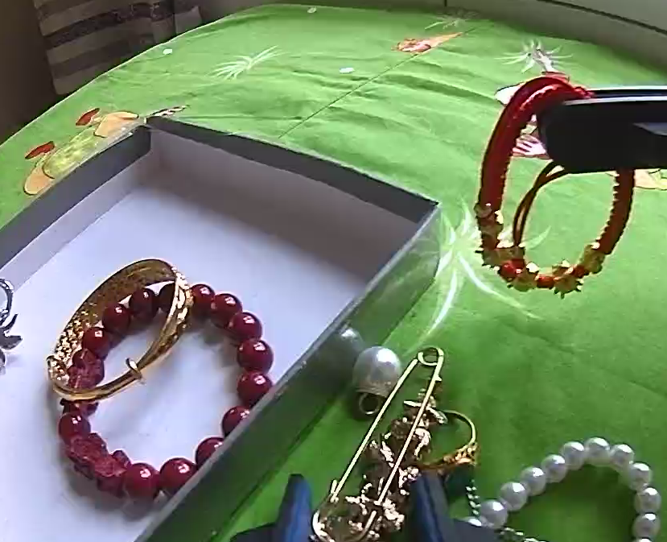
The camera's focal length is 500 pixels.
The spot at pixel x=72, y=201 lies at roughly 223 mm from the camera.
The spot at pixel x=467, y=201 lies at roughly 207 mm from the camera.
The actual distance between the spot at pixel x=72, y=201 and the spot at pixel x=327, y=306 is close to 147 mm.
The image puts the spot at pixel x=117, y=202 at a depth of 241 mm.
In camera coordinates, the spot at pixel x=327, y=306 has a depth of 171 mm.
